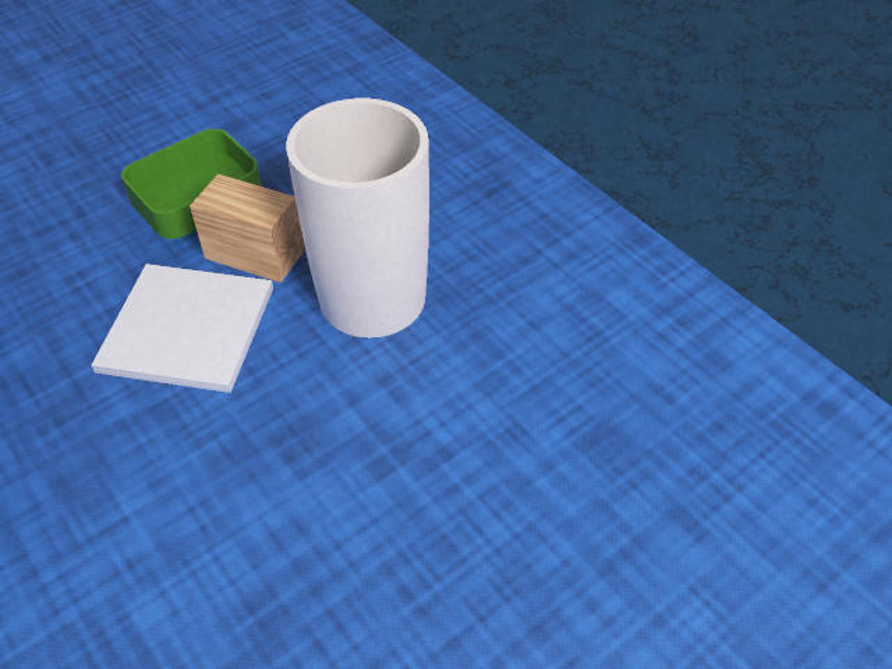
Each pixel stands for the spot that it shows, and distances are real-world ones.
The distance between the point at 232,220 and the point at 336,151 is 0.07 m.
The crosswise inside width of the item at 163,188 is 0.05 m.
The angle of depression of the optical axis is 50°.
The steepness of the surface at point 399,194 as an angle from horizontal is 90°.
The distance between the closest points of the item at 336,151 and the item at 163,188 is 0.07 m.
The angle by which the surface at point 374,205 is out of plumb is 0°.
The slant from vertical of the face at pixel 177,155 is 0°.
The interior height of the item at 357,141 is 0.10 m.
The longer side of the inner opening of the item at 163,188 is 0.06 m.
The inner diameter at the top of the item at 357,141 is 0.05 m.
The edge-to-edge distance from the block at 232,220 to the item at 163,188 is 0.01 m.
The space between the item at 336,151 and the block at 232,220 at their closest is 0.02 m.
